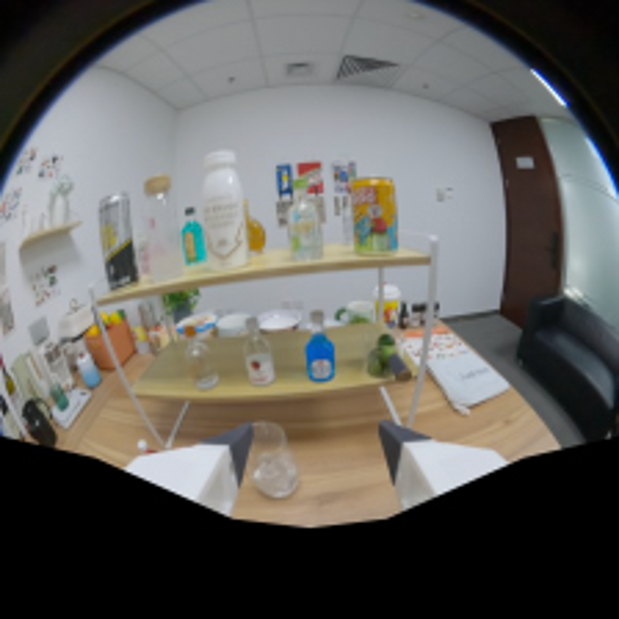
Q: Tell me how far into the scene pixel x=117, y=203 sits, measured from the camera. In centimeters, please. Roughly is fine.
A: Looks like 23 centimeters.
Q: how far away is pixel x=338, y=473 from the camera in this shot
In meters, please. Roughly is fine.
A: It's about 0.33 meters away.
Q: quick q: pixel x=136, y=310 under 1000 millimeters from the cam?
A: Yes
